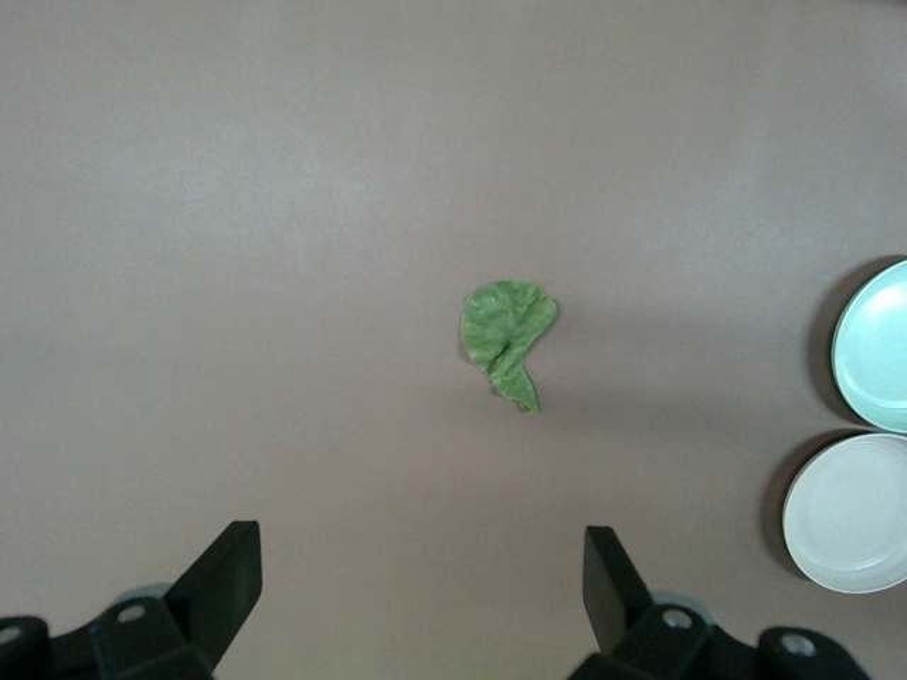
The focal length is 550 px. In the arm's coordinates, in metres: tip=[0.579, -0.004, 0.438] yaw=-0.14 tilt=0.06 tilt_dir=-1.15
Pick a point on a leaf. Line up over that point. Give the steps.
Leaf: pixel (508, 312)
Where the gripper would land: (436, 347)
Gap right in the picture ≈ 0.078 m
Gap up in the picture ≈ 0.038 m
Picture right, in the arm's axes = (cos(yaw), sin(yaw)) = (cos(-0.14), sin(-0.14)) = (0.990, -0.140)
Picture up, in the arm's axes = (-sin(yaw), cos(yaw)) = (0.140, 0.990)
Move = gap right * picture right + gap up * picture up = 0.078 * (0.990, -0.140) + 0.038 * (0.140, 0.990) = (0.083, 0.027) m
New position = tip + move = (0.579, -0.004) + (0.083, 0.027) = (0.662, 0.023) m
Length of the move = sqrt(0.083^2 + 0.027^2) = 0.087 m
Already lined up (within 0.02 m)? 0.087 >= 0.02, so no
